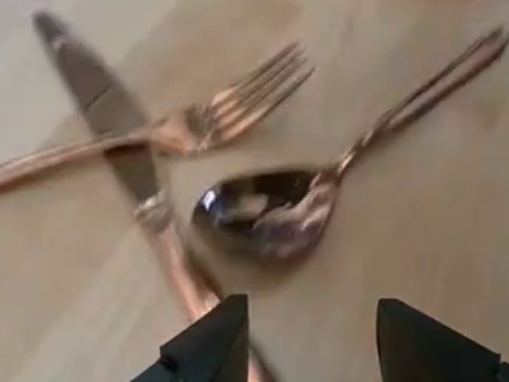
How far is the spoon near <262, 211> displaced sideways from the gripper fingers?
left by 0.014 metres
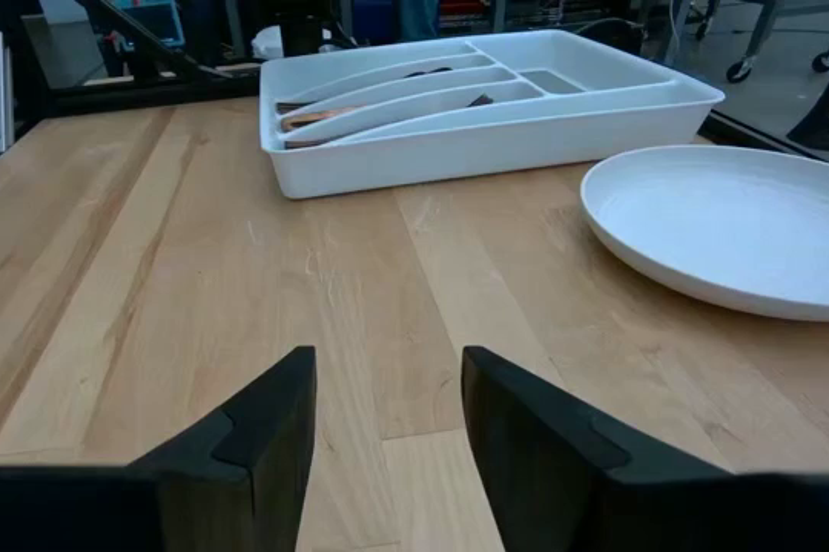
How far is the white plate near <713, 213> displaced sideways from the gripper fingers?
right by 0.244 metres
